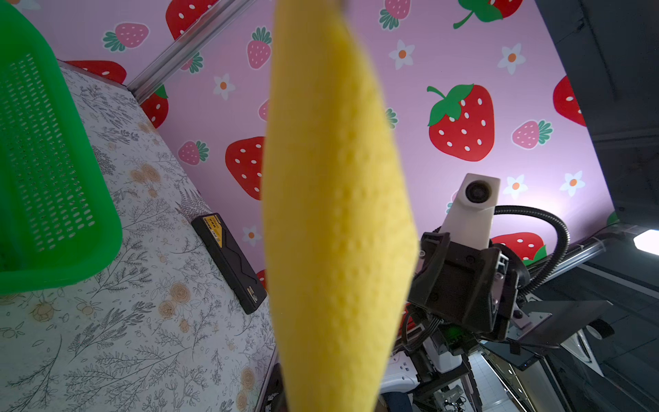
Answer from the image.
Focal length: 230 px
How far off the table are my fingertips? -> 302 mm
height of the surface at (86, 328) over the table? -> 0 mm
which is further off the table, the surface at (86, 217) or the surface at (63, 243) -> the surface at (86, 217)
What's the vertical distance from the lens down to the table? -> 344 mm
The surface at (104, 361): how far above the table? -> 0 mm
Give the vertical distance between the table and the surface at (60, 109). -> 95 mm
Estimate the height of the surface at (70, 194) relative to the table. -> 73 mm
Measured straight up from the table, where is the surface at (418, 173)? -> 527 mm
